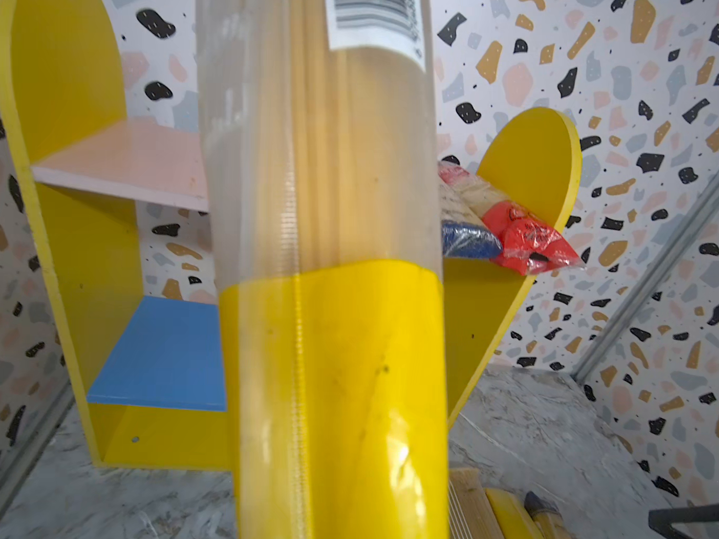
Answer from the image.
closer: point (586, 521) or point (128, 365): point (128, 365)
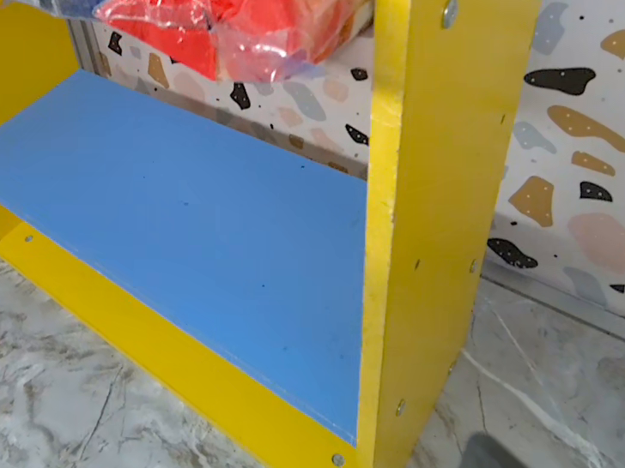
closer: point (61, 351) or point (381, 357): point (381, 357)
